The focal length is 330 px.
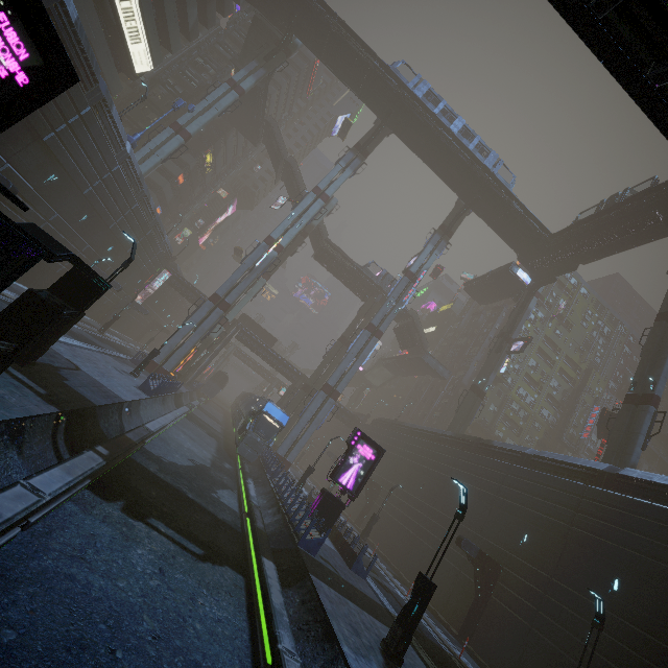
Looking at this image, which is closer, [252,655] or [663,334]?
[252,655]

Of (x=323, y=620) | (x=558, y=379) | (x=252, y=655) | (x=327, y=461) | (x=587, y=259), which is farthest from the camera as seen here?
(x=558, y=379)

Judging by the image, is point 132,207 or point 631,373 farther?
point 631,373

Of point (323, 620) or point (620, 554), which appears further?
point (620, 554)

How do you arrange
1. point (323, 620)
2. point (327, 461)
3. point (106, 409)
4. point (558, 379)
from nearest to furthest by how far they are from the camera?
point (323, 620), point (106, 409), point (327, 461), point (558, 379)

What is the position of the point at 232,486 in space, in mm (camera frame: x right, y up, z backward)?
(-6303, -9471, -20688)

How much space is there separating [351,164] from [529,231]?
2455 cm

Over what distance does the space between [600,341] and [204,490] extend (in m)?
79.1

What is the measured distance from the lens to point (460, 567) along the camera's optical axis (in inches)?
960

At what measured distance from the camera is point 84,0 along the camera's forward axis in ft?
91.7

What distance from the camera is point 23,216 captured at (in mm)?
22875

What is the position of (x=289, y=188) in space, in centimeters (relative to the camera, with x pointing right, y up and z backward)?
(-742, 2436, -5588)

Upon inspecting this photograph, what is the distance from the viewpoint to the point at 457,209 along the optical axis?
153ft

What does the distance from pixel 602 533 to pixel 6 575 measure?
1002 inches

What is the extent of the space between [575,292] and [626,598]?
213ft

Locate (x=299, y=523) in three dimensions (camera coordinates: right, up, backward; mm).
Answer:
(-1655, -8964, -15805)

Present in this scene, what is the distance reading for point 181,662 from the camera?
6484 millimetres

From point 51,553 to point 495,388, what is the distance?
61.4 meters

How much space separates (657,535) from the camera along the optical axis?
664 inches

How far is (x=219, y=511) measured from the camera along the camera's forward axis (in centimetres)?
1529

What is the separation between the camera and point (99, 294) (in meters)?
10.8

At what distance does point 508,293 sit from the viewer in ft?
173

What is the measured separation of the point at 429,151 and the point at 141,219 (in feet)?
116
